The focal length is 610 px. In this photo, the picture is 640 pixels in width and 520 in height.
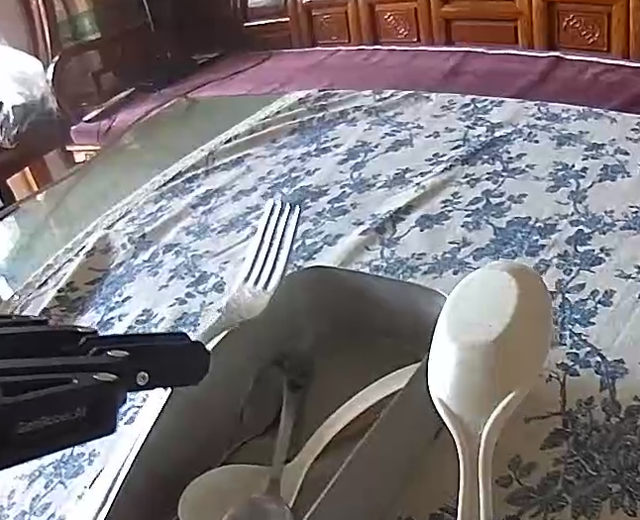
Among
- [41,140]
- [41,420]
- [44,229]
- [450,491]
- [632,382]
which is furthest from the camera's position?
[41,140]

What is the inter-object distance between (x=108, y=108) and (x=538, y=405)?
1644 millimetres

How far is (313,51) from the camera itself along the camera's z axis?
5.323ft

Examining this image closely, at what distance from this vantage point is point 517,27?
1.28 m

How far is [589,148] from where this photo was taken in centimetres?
54.9

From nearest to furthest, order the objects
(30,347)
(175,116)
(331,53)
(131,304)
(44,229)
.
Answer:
(30,347)
(131,304)
(44,229)
(175,116)
(331,53)

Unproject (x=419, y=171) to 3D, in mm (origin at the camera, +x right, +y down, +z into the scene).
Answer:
(93, -86, 583)

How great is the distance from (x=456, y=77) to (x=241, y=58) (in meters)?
0.83

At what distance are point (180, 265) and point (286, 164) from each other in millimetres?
189

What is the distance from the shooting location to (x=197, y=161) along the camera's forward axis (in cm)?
76.5

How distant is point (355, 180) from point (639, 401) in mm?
370

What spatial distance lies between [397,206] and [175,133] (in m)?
0.50

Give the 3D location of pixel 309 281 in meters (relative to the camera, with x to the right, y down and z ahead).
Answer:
(-0.007, 0.013, 0.384)

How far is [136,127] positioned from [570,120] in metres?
0.72

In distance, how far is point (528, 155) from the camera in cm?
56.1

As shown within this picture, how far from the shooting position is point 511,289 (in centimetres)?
14.9

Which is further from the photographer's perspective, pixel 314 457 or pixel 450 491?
pixel 314 457

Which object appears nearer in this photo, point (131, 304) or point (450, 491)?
point (450, 491)

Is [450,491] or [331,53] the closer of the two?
[450,491]

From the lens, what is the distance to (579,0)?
115.5 centimetres

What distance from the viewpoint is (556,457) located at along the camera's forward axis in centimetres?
28.0

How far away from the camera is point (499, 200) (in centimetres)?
50.1

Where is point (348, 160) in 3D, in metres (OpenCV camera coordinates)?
(0.027, -0.105, 0.644)
